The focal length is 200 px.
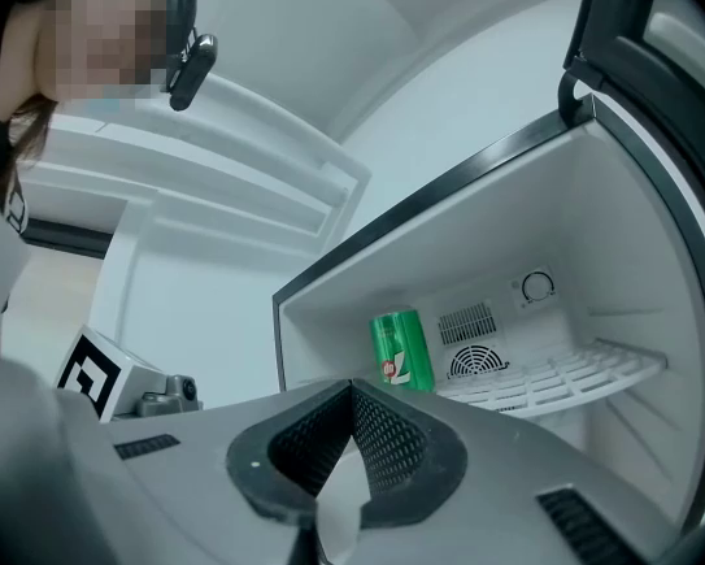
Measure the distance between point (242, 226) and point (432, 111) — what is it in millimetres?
1110

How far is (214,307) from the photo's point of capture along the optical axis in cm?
74.4

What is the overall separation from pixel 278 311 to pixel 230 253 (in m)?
0.786

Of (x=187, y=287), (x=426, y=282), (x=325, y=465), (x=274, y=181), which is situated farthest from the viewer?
(x=274, y=181)

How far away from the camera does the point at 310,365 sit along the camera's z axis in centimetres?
26.5

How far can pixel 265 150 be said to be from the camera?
745 millimetres

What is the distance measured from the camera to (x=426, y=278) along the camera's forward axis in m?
0.243

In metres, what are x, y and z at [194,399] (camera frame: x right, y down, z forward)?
(-0.124, 0.091, 0.114)

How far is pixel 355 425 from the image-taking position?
0.095 metres

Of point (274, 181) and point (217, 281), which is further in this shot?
point (274, 181)

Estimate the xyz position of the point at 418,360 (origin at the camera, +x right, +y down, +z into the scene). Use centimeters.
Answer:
(7.3, 8.6, 20.2)

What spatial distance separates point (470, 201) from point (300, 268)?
1.071 metres

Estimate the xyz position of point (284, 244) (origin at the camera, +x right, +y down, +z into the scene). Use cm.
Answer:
(-39.1, -21.9, 109.3)

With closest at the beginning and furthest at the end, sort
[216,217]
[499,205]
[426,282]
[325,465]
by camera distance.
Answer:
[325,465] → [499,205] → [426,282] → [216,217]

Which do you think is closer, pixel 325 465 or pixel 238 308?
pixel 325 465

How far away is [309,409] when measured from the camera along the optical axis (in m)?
0.073

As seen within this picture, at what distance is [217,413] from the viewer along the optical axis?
6.0cm

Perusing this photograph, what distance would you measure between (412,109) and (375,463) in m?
1.260

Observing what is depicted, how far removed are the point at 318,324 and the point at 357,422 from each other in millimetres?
213

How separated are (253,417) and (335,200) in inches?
46.03

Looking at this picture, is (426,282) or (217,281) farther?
(217,281)

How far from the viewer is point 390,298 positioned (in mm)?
293

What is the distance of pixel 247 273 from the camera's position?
2.947ft
